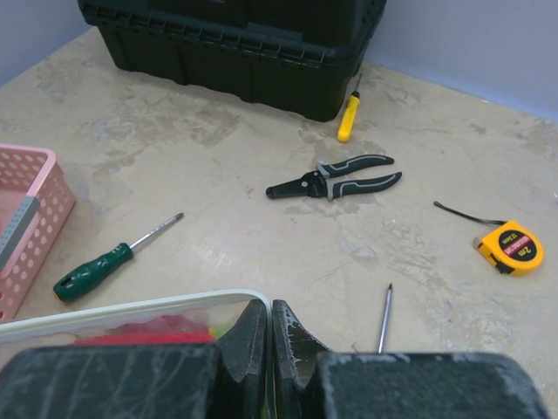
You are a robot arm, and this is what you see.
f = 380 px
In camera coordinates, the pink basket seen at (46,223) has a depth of 16.6 in.
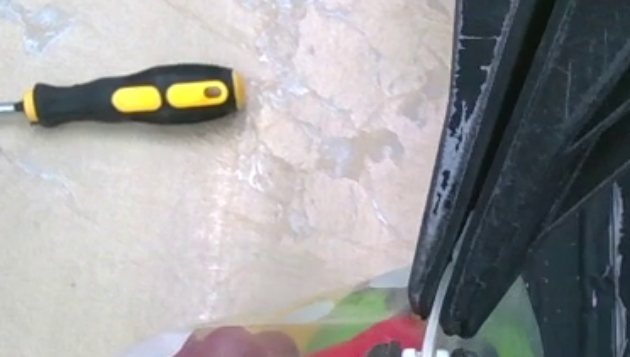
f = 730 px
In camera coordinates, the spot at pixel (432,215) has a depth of 5.2 in.
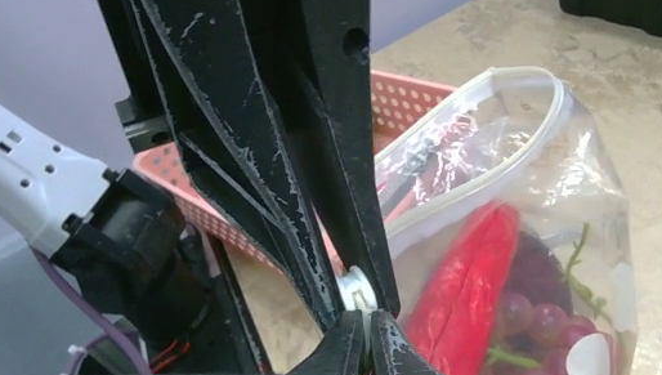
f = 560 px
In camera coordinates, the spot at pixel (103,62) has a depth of 25.9 in.
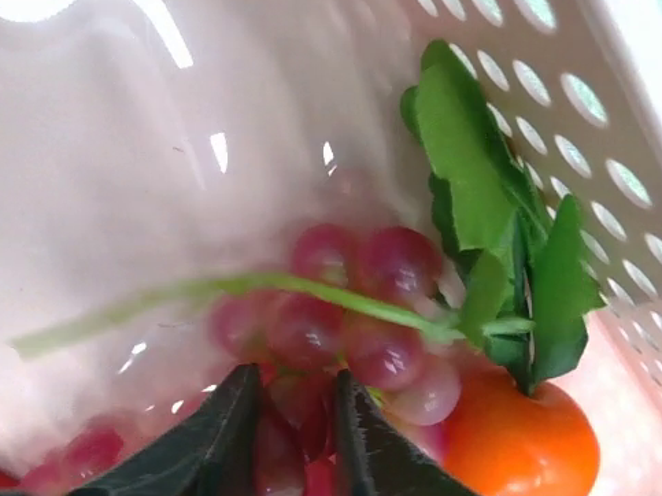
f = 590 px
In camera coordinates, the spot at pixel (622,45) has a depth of 2.7 in.
